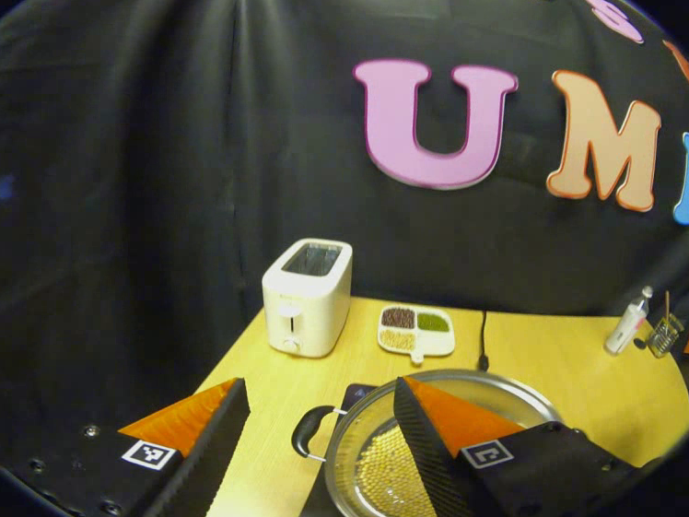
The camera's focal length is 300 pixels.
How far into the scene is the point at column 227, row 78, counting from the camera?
approximately 0.516 m
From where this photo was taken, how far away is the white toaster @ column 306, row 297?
approximately 0.449 m
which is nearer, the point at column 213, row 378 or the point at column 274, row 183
the point at column 213, row 378
